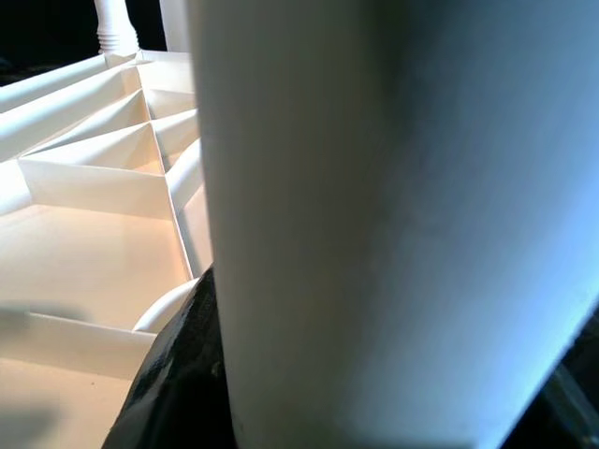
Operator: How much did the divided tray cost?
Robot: Can't tell from the photo.
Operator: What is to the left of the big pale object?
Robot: A white tray with compartments is to its left.
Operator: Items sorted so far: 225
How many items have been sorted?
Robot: 225 items.
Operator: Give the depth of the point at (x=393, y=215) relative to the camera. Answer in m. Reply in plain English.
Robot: Roughly 0.044 m.
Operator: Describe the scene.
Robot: A large, blurry pale cylinder-like object fills the middle and right of the view, with a bluish tint on its right side. To the left is a white tray divided into compartments of different sizes. The background is very dark, and a black object shows at the bottom.
